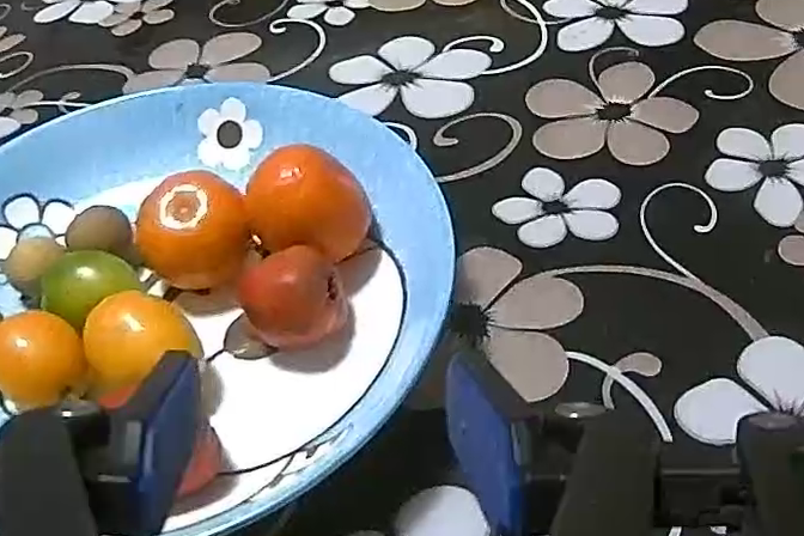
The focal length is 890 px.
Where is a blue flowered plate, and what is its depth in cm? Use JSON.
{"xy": [292, 415], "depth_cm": 25.4}
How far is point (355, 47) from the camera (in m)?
0.427
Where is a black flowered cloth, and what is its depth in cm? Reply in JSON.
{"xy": [743, 151], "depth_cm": 32.3}
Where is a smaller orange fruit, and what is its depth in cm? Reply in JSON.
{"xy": [192, 226], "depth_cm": 28.6}
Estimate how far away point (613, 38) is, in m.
0.399
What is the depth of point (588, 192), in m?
0.321
